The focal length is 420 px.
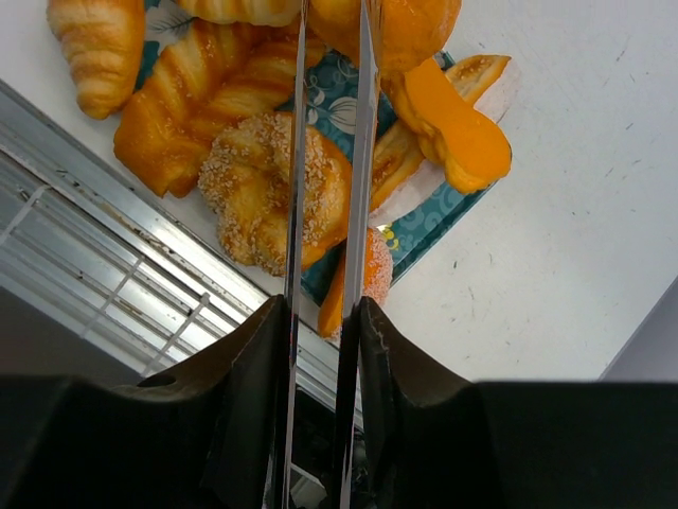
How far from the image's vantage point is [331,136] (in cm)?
40.4

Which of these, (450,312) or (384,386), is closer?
(384,386)

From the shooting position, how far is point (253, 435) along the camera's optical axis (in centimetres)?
8.4

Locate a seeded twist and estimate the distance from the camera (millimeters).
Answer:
(260, 180), 328 millimeters

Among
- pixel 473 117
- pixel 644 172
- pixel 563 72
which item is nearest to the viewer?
pixel 473 117

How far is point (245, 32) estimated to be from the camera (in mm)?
336

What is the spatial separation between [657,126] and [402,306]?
394 mm

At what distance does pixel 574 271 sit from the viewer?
0.510 metres

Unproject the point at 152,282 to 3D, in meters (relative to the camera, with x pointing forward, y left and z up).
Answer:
(0.391, 0.177, -0.021)

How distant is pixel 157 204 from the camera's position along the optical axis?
38.0cm

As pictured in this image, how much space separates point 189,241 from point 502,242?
34.2 cm

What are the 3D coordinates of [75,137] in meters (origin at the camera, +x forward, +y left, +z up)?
(0.355, 0.228, 0.107)

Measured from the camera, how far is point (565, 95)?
469 millimetres

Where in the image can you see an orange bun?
[408,27]

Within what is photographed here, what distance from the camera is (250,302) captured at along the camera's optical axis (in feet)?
1.379

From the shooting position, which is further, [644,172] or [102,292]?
[644,172]

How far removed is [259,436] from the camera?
0.090 meters

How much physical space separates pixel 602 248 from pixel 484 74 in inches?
11.48

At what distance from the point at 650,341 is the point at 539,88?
1.243 ft
